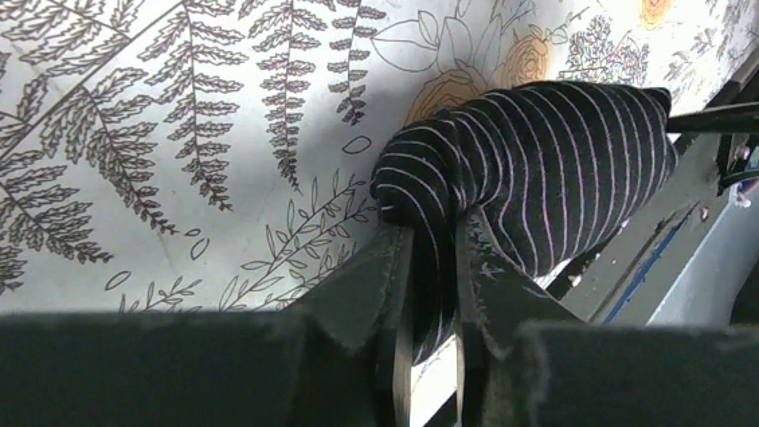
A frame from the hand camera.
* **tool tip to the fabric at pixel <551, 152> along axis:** 1.2 cm.
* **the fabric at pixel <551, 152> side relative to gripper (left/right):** Right.
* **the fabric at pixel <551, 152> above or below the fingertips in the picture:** Above.
